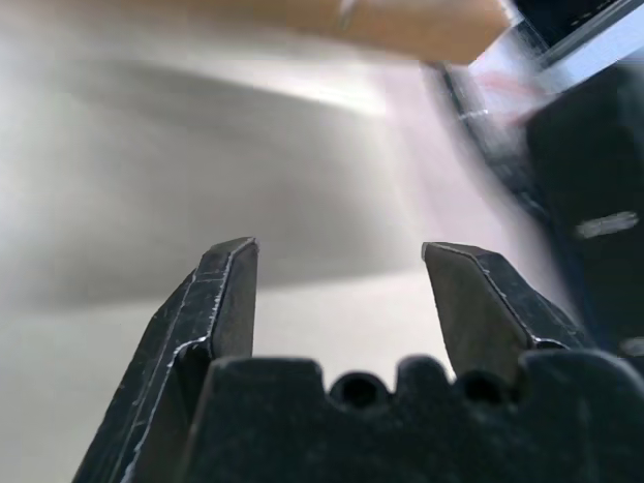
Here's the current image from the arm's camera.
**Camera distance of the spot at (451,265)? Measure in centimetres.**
Roughly 9.2 cm from the viewpoint.

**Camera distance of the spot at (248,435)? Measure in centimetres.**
Roughly 5.1 cm from the viewpoint.

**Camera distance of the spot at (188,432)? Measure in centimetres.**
Roughly 6.3 cm from the viewpoint.

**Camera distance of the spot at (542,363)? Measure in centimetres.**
Roughly 6.1 cm from the viewpoint.

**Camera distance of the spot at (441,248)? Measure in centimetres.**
Roughly 9.7 cm from the viewpoint.

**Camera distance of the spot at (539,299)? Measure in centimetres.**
Roughly 7.1 cm from the viewpoint.

